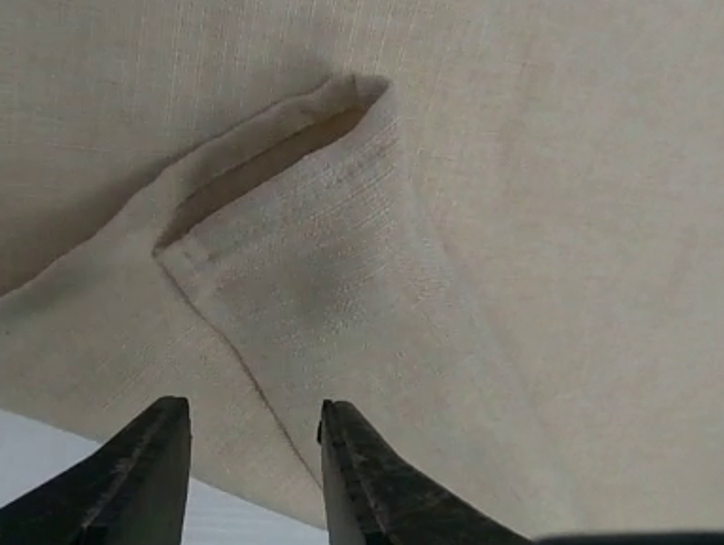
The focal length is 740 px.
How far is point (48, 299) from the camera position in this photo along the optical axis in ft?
0.579

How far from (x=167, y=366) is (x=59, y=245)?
45 millimetres

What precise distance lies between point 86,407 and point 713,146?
20.9 centimetres

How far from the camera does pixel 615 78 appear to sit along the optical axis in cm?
22.4

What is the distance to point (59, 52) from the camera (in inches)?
6.23

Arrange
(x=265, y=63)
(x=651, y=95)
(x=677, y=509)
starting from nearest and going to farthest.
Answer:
1. (x=265, y=63)
2. (x=651, y=95)
3. (x=677, y=509)

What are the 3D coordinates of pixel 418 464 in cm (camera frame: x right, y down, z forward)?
(1.9, 6.5, 25.1)

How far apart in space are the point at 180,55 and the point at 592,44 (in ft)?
0.378

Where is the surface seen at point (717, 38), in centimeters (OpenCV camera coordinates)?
(10.4, -6.8, 23.4)

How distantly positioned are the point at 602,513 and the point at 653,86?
0.552ft

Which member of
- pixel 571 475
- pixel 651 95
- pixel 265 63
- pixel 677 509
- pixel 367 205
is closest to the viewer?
pixel 265 63

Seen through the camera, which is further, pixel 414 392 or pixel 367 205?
pixel 414 392

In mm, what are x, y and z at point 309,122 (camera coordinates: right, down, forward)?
(-14, -37, 189)

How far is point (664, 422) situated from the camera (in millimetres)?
296

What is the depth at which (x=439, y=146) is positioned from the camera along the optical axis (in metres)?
0.208

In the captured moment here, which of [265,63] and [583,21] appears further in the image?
[583,21]

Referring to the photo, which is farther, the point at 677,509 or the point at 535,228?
the point at 677,509

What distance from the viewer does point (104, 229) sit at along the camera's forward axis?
17.6 cm

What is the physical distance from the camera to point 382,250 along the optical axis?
21.3cm

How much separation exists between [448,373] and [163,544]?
0.133 meters

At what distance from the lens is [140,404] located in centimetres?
19.8

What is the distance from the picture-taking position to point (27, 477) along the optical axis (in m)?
0.191

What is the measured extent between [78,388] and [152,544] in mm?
87
